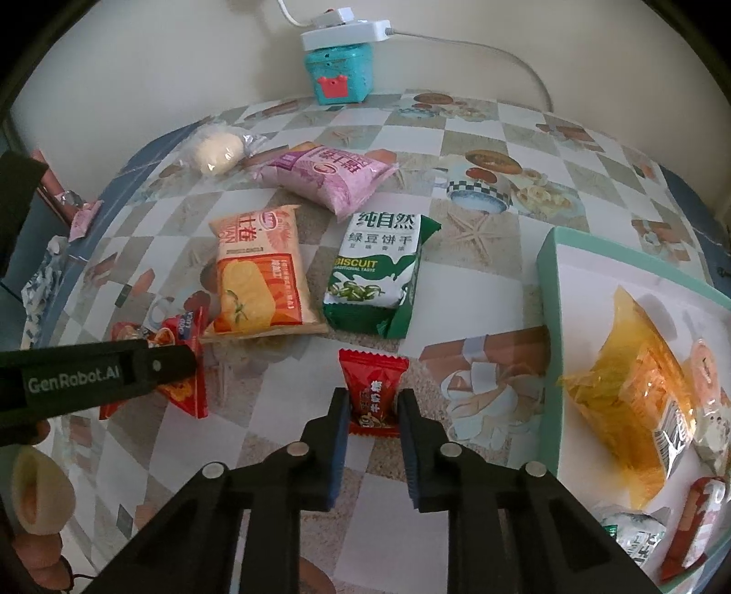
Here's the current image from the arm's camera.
Who is nearer to the camera, the spot at (424, 357) or the spot at (315, 496)? Use a full sentence.
Answer:
Between the spot at (424, 357) and the spot at (315, 496), the one that comes first in depth is the spot at (315, 496).
Who is nearer to the camera, the spot at (382, 192) or the spot at (268, 323)? Use a full sentence.
Answer:
Between the spot at (382, 192) and the spot at (268, 323), the one that comes first in depth is the spot at (268, 323).
Who is nearer to the camera, the spot at (404, 560) or the spot at (327, 225)? Use a full sentence.
Answer:
Between the spot at (404, 560) and the spot at (327, 225), the one that comes first in depth is the spot at (404, 560).
Depth reading at the spot at (320, 240)? No need to be exact. Use a full sentence.
Answer:
From where the picture was taken, the spot at (320, 240) is about 18 centimetres away.
Measure the spot at (404, 560) to the spot at (315, 496), straight line. No need to be exact. Use a full sentence.
Answer:
distance from the spot at (404, 560) to the spot at (315, 496) is roughly 8 centimetres
